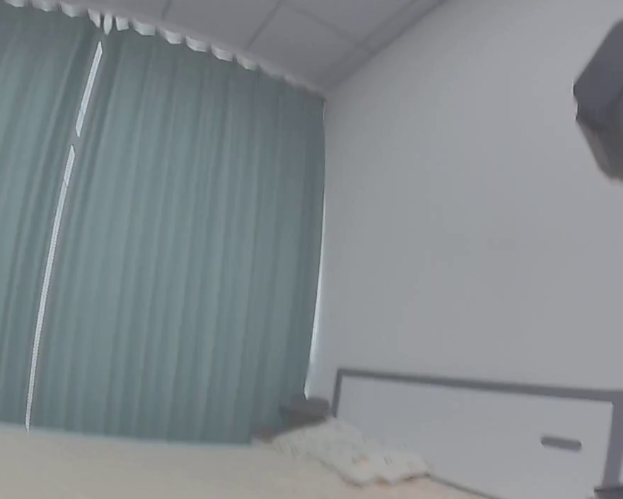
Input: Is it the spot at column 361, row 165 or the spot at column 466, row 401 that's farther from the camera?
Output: The spot at column 361, row 165.
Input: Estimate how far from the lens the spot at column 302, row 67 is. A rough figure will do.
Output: Roughly 2.7 m.
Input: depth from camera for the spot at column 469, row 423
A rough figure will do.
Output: Roughly 1.4 m.
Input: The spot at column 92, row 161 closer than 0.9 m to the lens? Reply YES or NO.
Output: NO.
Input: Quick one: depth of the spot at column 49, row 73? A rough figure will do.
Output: Roughly 1.7 m.
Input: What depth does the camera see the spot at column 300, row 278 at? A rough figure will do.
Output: Roughly 2.5 m.
